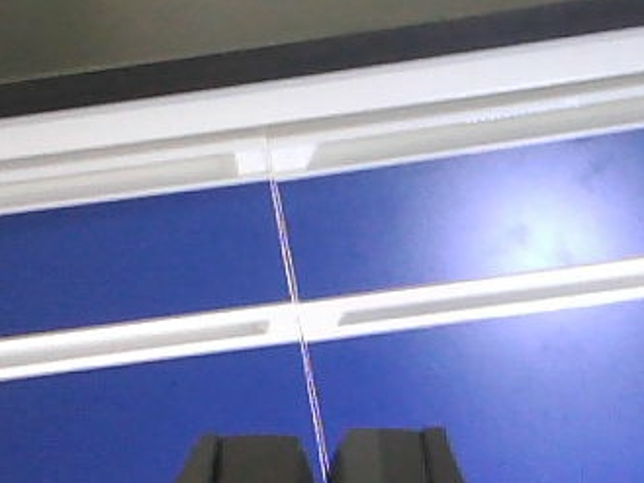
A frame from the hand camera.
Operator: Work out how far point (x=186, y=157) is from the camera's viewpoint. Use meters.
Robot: Around 0.612 meters.
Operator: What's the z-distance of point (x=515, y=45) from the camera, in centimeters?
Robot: Around 55.6 centimeters.
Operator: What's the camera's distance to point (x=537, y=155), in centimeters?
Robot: Around 62.9 centimeters.
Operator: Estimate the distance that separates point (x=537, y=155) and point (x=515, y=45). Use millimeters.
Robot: Around 97 millimeters.
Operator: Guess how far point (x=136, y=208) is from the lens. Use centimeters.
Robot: Around 63.5 centimeters.
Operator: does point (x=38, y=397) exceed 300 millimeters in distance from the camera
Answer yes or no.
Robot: Yes.
